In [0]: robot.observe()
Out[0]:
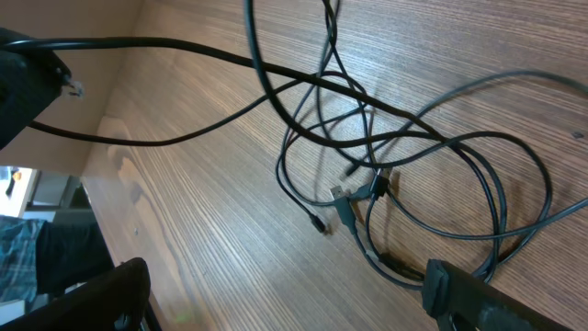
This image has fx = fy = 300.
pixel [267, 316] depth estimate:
34.8 cm
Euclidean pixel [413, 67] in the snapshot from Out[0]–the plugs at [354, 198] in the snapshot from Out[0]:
13.6 cm
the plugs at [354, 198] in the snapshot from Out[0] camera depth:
29.6 cm
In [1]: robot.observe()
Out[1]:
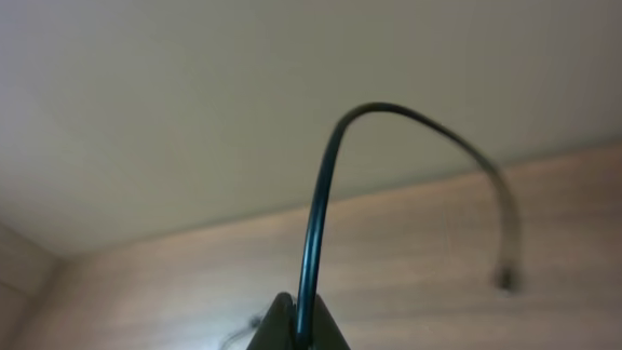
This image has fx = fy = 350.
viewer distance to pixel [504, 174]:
56.2 cm
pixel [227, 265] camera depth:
66.1 cm
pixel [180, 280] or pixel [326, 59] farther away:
Pixel [180, 280]
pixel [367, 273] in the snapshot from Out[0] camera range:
28.1 cm
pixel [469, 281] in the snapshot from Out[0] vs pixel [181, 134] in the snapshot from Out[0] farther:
Pixel [181, 134] in the snapshot from Out[0]
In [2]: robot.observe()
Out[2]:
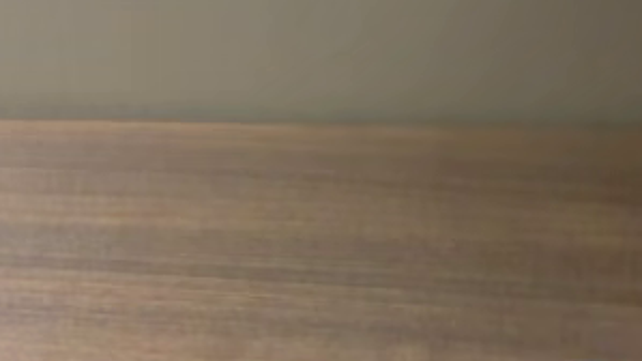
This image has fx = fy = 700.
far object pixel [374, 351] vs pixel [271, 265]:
Pixel [271, 265]
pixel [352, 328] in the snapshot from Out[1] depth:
48.9 cm
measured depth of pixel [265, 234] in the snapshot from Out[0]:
36.6 cm
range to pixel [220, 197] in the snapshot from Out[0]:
42.9 cm
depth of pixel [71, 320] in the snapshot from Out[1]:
72.5 cm
